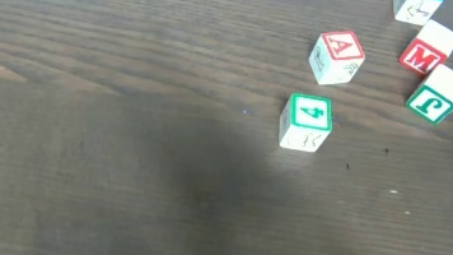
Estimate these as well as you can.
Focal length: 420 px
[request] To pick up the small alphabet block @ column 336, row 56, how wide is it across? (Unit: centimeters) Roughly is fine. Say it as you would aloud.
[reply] four centimetres
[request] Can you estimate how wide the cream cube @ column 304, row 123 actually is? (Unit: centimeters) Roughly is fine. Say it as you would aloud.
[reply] four centimetres
